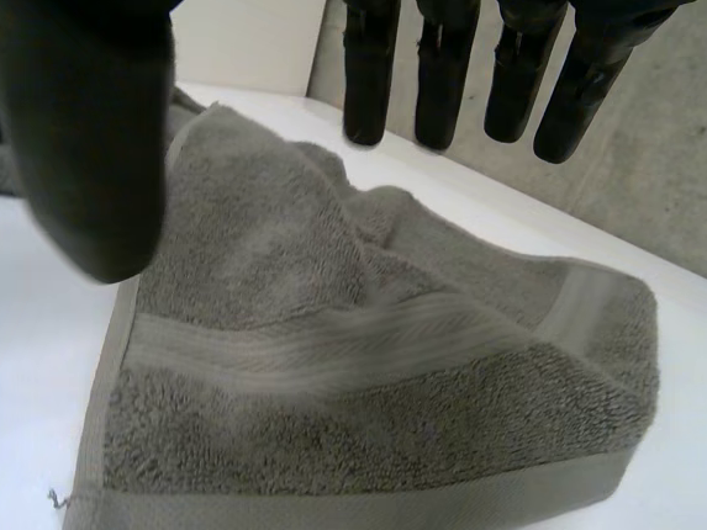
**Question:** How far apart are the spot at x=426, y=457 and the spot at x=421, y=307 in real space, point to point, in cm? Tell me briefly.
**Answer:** Close to 6.7cm.

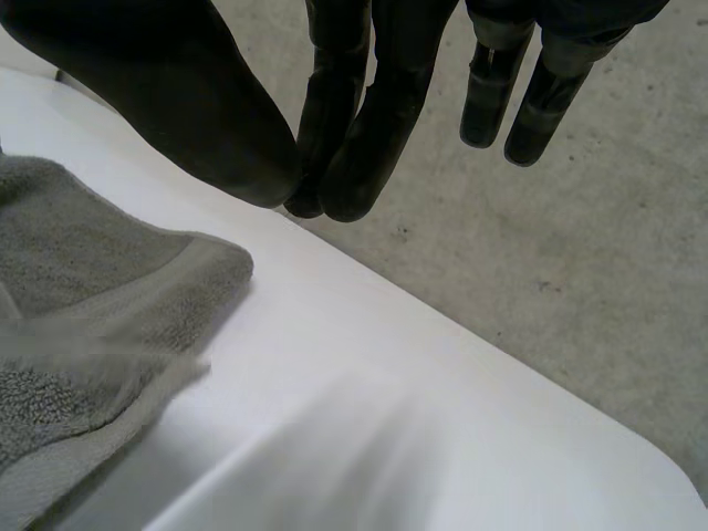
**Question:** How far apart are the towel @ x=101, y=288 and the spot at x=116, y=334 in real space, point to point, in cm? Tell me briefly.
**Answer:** Close to 5.7cm.

